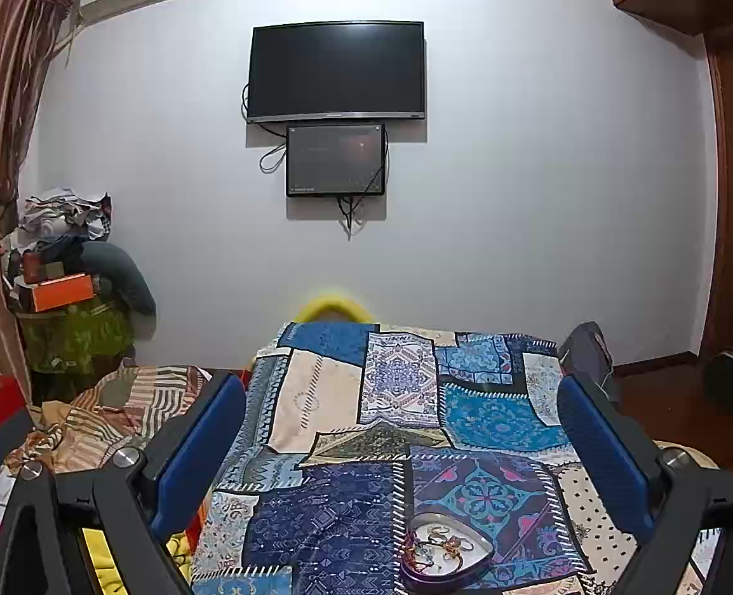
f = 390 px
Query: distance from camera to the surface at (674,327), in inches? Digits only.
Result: 69.4
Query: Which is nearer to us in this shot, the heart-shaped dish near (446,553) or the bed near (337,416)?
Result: heart-shaped dish
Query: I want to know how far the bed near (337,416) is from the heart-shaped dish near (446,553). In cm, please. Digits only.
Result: 44.3
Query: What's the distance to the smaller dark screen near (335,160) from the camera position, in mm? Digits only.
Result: 1475
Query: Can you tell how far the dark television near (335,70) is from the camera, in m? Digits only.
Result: 1.381
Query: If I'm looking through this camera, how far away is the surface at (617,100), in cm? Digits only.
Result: 144.9
